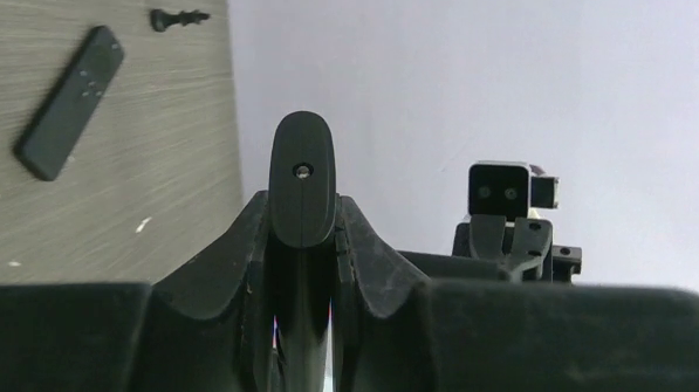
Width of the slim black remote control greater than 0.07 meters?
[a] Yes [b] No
b
